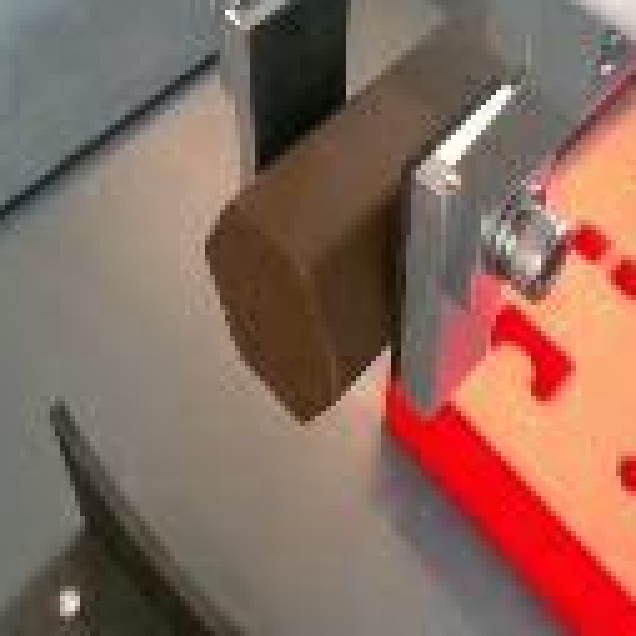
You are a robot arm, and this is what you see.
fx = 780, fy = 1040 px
Estimate the real-world distance between the spot at (212, 633) and the spot at (187, 57). In centimetres, please.
33.5
Taking the spot at (197, 618) as the reference, how far behind it is the spot at (232, 127) in depth in centimetres?
22.8
What's the range from the camera to the spot at (72, 132) in centimetres?
49.0
Where along the depth axis is the spot at (187, 57), counting from the camera in centimetres?
53.5
Tell me how far into the scene the spot at (212, 633) sits, measured from the camera. In centimetres, please.
28.5
Compute the norm of the vector from the spot at (72, 132) to the spot at (192, 558). In centimetres, please.
23.1
the depth at the spot at (192, 558) in centimetres?
36.2
